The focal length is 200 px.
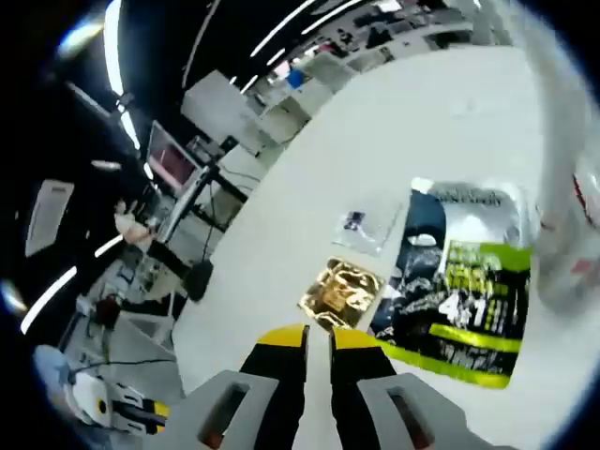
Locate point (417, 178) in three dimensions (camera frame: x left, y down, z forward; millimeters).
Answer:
(-112, -60, 185)

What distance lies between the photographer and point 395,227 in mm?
176

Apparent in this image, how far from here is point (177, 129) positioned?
3338 mm

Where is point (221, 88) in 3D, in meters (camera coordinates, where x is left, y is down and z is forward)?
(1.933, -3.110, 3.026)

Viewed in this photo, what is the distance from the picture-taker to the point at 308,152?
41.2 cm

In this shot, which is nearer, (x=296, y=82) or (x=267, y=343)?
(x=267, y=343)

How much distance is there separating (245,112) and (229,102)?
0.463 m

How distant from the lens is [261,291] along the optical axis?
24.6 centimetres

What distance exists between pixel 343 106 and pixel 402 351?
580mm

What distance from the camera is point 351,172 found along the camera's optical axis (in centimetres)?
27.0

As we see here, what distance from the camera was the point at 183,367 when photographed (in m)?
0.251

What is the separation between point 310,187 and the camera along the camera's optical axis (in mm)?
316

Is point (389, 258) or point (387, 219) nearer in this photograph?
point (389, 258)

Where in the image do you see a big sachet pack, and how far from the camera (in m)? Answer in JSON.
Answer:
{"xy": [459, 300], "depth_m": 0.102}

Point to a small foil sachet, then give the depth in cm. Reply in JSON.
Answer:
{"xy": [342, 293], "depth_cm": 17.2}

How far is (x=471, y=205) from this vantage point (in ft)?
0.420

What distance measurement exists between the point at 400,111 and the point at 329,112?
30.3 cm

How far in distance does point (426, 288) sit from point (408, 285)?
15 mm

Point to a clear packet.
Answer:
[367, 228]

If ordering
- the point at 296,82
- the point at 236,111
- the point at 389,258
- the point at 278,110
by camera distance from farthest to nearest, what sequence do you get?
1. the point at 236,111
2. the point at 278,110
3. the point at 296,82
4. the point at 389,258
